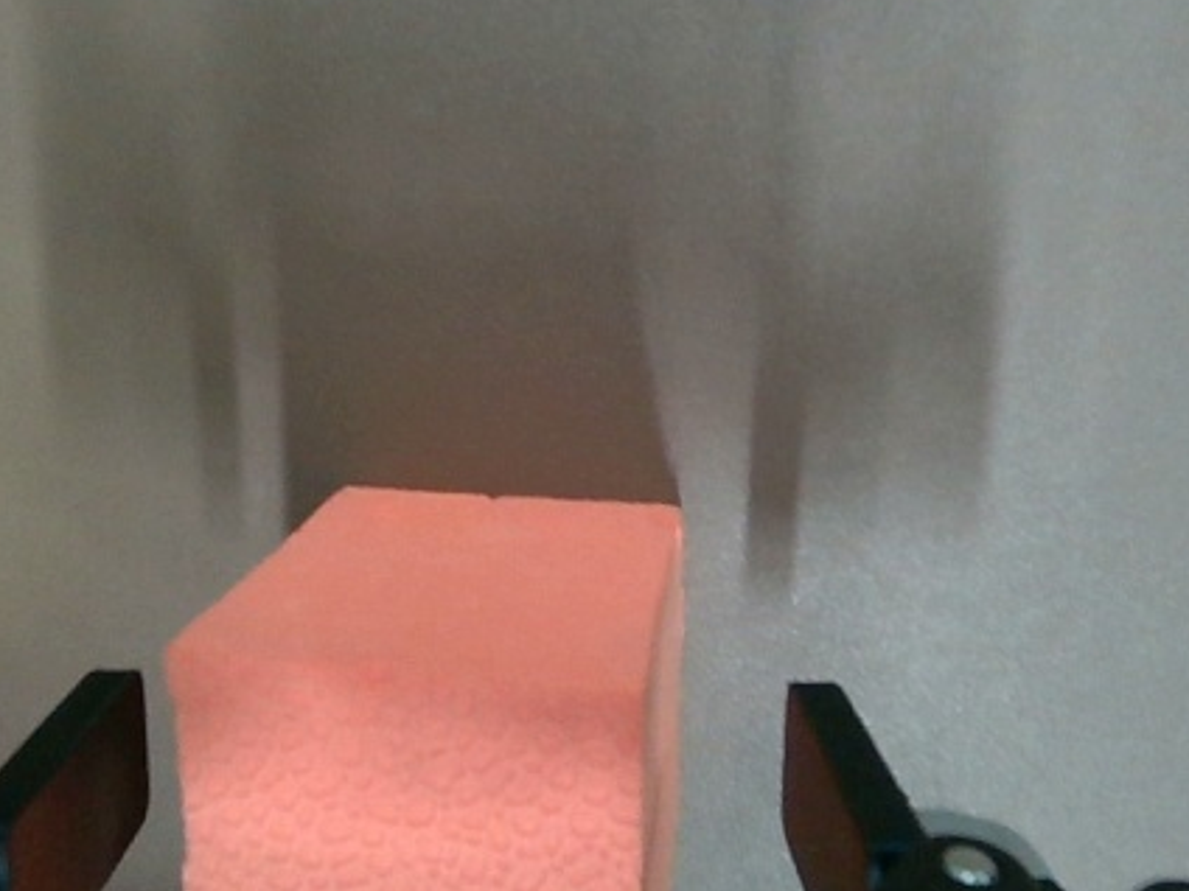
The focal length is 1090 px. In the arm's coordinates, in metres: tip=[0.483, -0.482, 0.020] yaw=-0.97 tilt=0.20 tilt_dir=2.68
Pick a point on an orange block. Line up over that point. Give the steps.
Orange block: at (430, 735)
Going straight down, the gripper lands at: (467, 736)
Gap right in the image: about 0.006 m, after correcting for the viewing angle (in raw pixels, the point is left of the landing spot)
Gap up in the image: about 0.025 m
Image right, in the arm's axes = (cos(yaw), sin(yaw)) = (cos(-0.97), sin(-0.97)) = (0.565, -0.825)
Image up, in the arm's axes = (-sin(yaw), cos(yaw)) = (0.825, 0.565)
Move = gap right * image right + gap up * image up = 0.006 * (0.565, -0.825) + 0.025 * (0.825, 0.565) = (0.024, 0.009) m
New position = tip + move = (0.483, -0.482) + (0.024, 0.009) = (0.507, -0.473) m
Distance to move = sqrt(0.024^2 + 0.009^2) = 0.026 m
Lined up before the move (within 0.02 m)? 0.026 >= 0.02, so no
